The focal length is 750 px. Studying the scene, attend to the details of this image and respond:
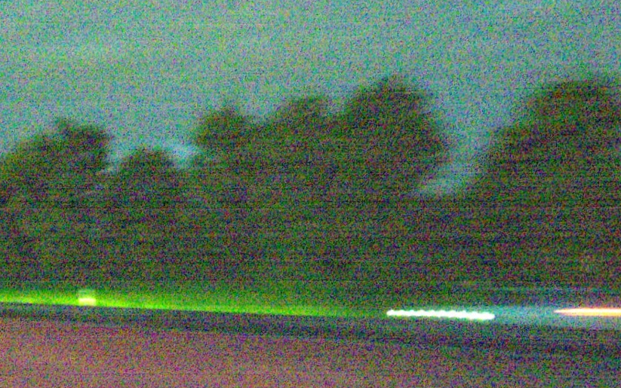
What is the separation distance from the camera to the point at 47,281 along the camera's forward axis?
45475 millimetres

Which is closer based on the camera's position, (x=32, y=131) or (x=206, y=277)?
(x=206, y=277)

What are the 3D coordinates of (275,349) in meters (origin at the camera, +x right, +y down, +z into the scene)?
(-0.30, 1.30, 6.46)

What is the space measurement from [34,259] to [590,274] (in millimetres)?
32558

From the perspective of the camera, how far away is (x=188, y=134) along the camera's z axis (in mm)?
38541

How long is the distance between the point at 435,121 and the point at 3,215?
101ft

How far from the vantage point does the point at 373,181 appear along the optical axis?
1317 inches

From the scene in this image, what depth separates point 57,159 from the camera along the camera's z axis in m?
48.3

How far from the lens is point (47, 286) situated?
44.9 meters

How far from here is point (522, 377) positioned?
5.34 m

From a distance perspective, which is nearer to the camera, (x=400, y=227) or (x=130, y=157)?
(x=400, y=227)

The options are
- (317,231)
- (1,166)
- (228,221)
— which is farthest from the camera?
(1,166)

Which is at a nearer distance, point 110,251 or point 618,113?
point 618,113

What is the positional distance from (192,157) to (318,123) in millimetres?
7087

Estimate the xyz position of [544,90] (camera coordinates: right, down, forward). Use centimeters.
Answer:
(816, -355, 2896)

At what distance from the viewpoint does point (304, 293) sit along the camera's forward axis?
33.9 meters

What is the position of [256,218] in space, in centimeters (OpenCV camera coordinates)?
(-260, 114, 3588)

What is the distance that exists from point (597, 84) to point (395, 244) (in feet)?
30.8

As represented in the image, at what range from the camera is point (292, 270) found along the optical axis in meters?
35.3

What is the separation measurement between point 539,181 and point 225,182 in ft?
45.7

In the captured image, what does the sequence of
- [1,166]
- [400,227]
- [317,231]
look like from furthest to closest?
1. [1,166]
2. [317,231]
3. [400,227]

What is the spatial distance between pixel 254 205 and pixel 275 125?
4262 mm

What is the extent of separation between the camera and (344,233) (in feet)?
110
